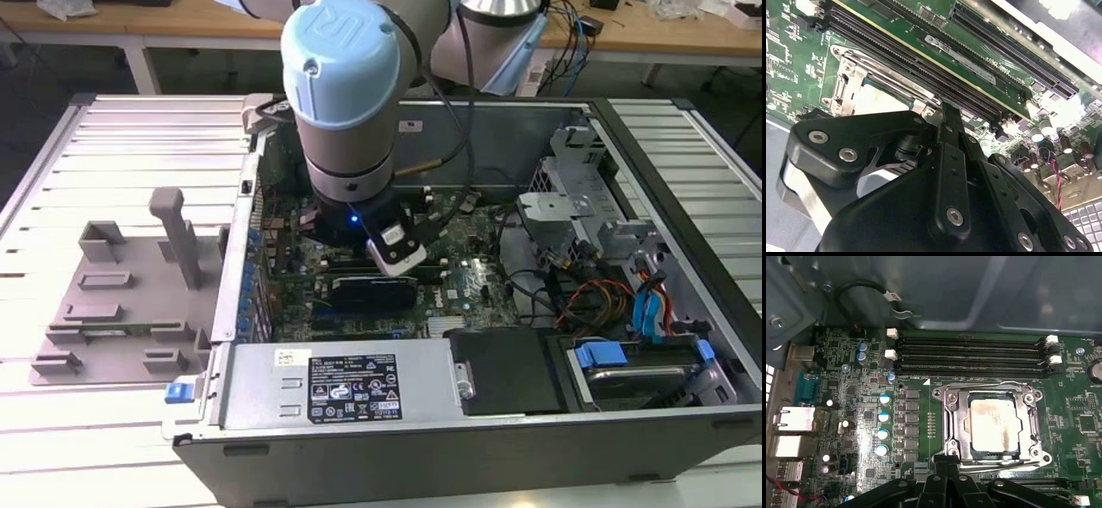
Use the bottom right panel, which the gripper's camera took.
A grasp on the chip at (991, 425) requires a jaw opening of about 4.5 cm.
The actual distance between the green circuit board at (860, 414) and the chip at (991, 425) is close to 11.2 cm.
